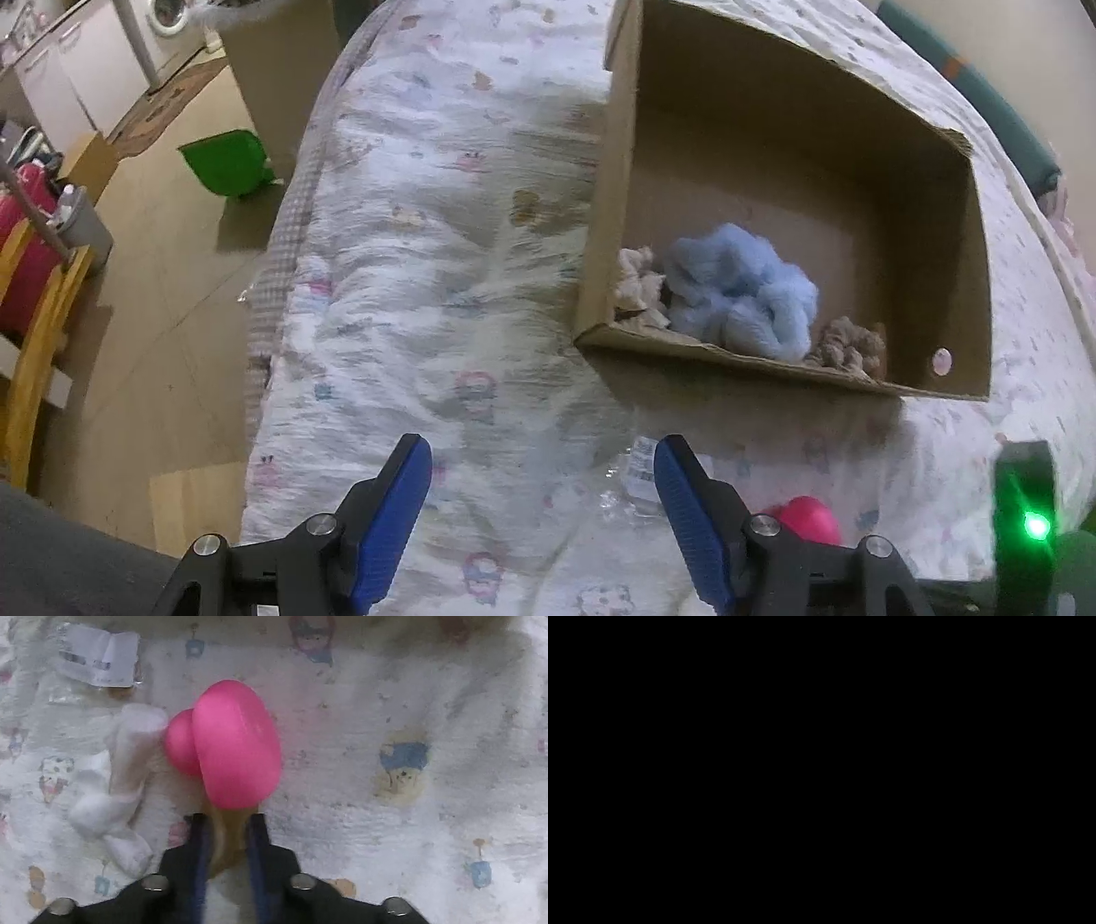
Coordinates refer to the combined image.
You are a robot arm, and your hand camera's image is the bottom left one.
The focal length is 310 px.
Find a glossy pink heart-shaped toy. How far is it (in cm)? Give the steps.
Location: (235, 744)
Opposite edges: (194, 705), (270, 794)
Size in pixels = √((270 − 194)² + (794 − 705)²) = 117 px
Actual size ≈ 3.9 cm
Depth = focal length × actual size ÷ size in pixels = 310 × 3.9 ÷ 117 = 10.3 cm
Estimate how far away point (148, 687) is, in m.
0.15
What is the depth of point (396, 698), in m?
0.11
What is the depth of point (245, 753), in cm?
9.7
